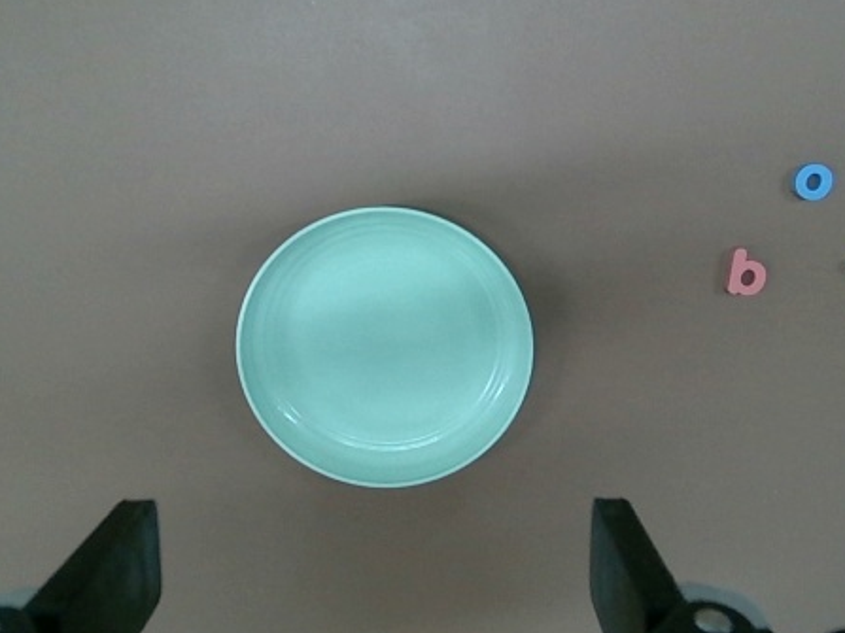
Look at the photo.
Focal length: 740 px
- end effector to the green plate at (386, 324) axial (centimetres): 34.1
